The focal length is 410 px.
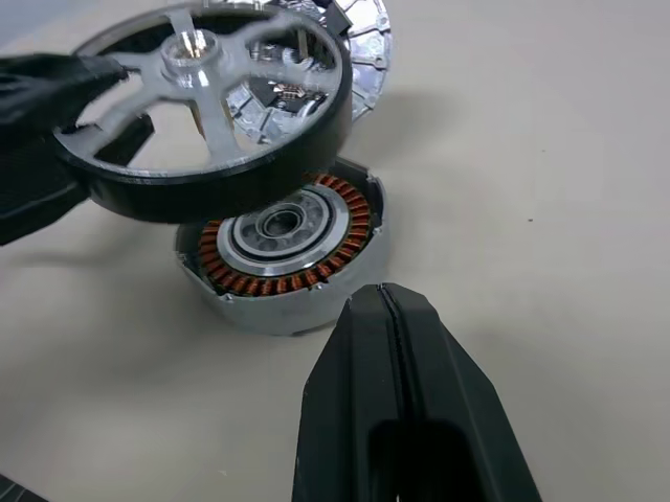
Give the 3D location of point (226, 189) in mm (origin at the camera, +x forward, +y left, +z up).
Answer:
(97, 24, 14)

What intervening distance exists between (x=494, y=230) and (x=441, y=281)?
0.118 ft

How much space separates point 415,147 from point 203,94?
14.4 cm

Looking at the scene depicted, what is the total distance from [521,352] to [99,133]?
0.147m

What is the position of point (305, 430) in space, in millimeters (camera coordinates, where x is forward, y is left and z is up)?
(62, 4, -27)

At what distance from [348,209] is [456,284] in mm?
56

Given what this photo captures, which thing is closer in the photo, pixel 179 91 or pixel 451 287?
pixel 179 91

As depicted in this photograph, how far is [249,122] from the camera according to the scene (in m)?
0.209

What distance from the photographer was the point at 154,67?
11.5 centimetres

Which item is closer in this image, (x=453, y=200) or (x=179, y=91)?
(x=179, y=91)

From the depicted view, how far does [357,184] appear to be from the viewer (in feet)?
0.637

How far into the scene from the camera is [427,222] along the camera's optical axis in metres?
0.192

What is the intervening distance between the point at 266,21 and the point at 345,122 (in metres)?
0.047

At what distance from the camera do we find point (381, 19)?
18.7cm

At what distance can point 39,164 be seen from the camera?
101 mm

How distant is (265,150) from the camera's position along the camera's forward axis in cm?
9.6

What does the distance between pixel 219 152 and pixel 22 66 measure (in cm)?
5.4

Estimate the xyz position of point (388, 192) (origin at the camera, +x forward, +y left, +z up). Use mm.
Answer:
(210, -30, 29)

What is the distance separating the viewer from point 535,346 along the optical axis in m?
0.144

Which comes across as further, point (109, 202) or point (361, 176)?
point (361, 176)

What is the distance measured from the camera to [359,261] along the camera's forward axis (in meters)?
0.164
